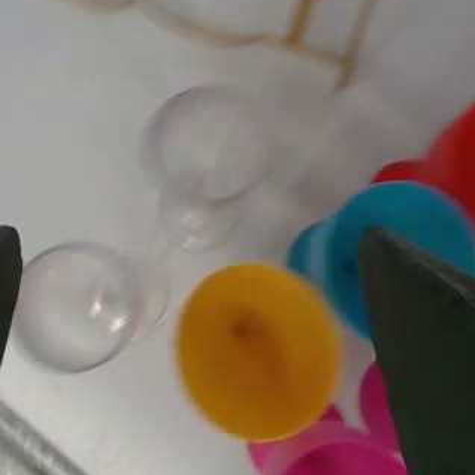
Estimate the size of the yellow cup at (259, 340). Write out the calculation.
True size ≈ 8.4 cm
Edge pixels: (259, 265), (259, 441)
Size in the image = 441 - 265 = 176 px
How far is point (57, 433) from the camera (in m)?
0.43
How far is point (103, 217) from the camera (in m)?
0.46
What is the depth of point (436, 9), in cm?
49.9
